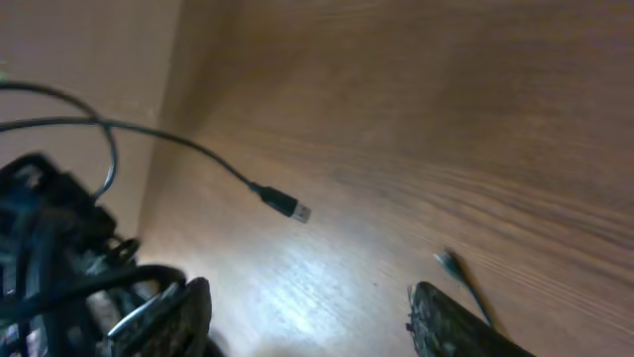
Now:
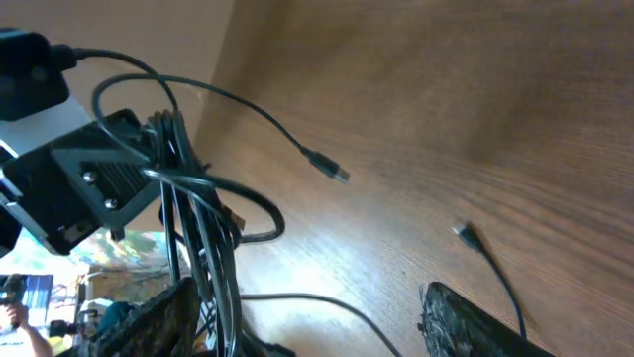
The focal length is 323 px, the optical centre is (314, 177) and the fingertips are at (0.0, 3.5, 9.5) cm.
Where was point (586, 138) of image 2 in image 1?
[538, 131]
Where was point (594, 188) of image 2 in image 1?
[550, 181]
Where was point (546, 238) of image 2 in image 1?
[511, 236]
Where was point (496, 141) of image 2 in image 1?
[453, 140]
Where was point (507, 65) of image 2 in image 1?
[457, 64]
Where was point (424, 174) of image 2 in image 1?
[385, 178]
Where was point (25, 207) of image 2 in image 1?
out of view
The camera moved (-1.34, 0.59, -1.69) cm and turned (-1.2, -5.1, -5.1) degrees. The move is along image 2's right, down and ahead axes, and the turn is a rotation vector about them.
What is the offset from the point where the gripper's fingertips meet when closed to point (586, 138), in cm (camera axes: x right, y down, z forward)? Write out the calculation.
Match in image 1: (538, 131)
Lens distortion: small
Without the rotation = (538, 131) rotated by (1.2, 5.1, 5.1) degrees = (588, 144)
Parallax in y = 144 - 138 = 6 px, too small to triangulate
Depth: about 21.7 cm
Right of the camera: about 18.6 cm
Down from the camera: about -2.7 cm
From the fingertips = (right, down, depth) - fingertips = (18.6, -2.7, 21.7) - (0.0, 3.5, 9.5) = (18.6, -6.2, 12.2) cm
Between the fingers? no
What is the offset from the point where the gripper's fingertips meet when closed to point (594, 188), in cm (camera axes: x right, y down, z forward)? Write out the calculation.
Match in image 1: (550, 181)
Lens distortion: small, but the point shifts too little to triangulate reliably
Depth: about 20.9 cm
Right of the camera: about 18.4 cm
Down from the camera: about 0.7 cm
From the fingertips = (right, down, depth) - fingertips = (18.4, 0.7, 20.9) - (0.0, 3.5, 9.5) = (18.4, -2.8, 11.4) cm
Between the fingers? no
